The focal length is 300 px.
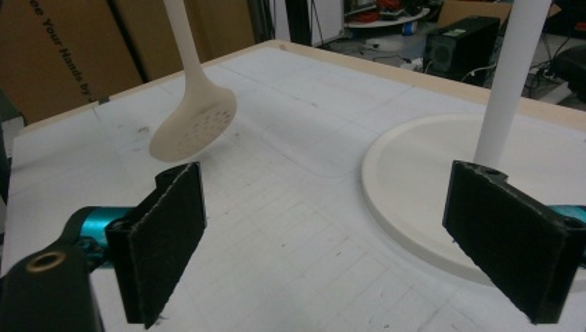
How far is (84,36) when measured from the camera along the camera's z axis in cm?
130.1

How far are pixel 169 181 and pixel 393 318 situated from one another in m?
0.167

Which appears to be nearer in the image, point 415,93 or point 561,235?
point 561,235

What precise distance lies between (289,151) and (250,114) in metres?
0.119

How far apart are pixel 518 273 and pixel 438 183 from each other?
0.195 metres

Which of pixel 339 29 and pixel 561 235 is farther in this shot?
pixel 339 29

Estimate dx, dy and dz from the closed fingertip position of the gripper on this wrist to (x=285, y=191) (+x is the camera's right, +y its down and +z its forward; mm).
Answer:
(-16, 19, 180)

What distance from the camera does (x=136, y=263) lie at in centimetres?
6.4

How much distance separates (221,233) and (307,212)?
77mm

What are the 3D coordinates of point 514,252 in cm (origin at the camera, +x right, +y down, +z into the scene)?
(5.6, 2.2, 7.5)

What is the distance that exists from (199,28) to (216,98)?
156.1cm

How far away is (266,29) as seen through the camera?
181.5 cm

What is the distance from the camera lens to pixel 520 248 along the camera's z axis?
0.073m

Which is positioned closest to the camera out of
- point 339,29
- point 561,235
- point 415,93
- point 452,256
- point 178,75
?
point 561,235

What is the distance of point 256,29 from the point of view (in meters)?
1.809

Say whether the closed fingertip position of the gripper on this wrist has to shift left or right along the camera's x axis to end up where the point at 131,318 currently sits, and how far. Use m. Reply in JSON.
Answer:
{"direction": "left", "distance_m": 0.044}

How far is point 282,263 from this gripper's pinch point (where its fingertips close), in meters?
0.135

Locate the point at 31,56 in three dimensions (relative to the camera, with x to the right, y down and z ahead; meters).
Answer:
(-1.063, -0.445, 1.215)

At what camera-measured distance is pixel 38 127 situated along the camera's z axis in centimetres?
50.6

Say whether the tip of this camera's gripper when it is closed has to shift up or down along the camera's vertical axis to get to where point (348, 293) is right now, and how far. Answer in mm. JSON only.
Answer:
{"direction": "down", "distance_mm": 80}

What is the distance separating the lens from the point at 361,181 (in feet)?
0.901

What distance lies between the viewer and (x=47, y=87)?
1.287m

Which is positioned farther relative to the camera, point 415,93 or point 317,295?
point 415,93

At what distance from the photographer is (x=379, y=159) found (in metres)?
0.291

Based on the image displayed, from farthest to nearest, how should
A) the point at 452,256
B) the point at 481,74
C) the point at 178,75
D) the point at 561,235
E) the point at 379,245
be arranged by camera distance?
the point at 481,74, the point at 178,75, the point at 379,245, the point at 452,256, the point at 561,235

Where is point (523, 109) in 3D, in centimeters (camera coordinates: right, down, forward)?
(28.0, -6.7, 36.2)

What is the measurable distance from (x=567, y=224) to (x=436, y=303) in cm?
14.9
